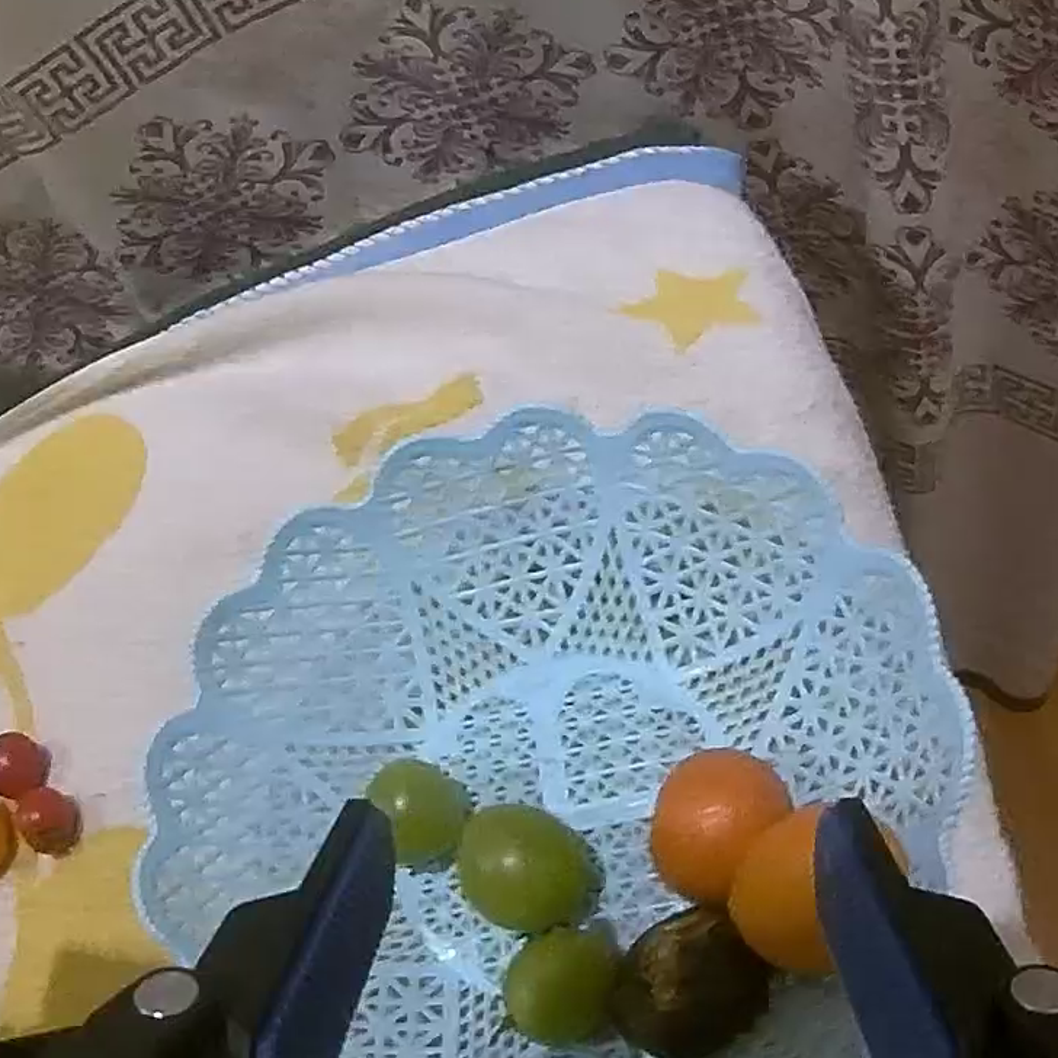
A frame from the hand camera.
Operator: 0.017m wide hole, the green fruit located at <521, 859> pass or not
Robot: no
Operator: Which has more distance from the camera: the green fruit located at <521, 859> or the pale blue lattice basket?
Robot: pale blue lattice basket
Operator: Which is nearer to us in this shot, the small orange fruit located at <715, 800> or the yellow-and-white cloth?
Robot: small orange fruit
